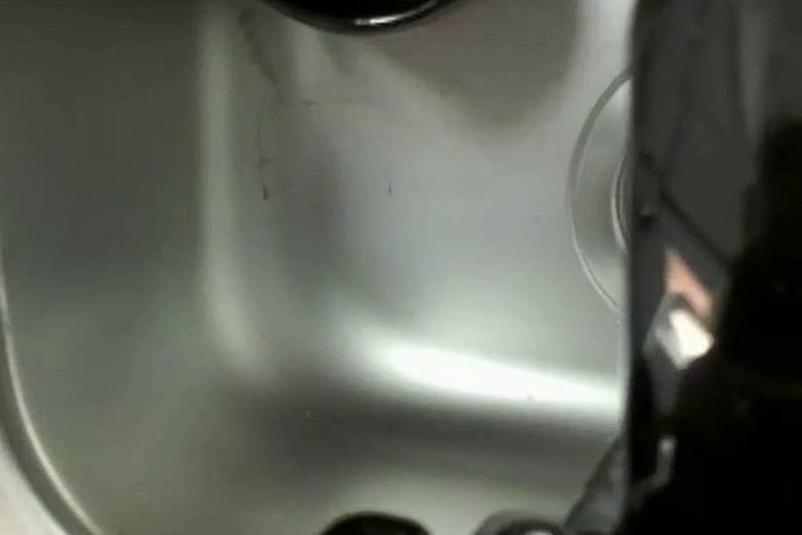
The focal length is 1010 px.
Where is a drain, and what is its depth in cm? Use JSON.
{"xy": [601, 152], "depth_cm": 38.0}
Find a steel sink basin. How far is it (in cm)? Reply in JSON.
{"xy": [252, 324], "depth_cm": 37.5}
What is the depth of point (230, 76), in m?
0.361
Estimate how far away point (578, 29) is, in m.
0.364
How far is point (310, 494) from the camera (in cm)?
34.7
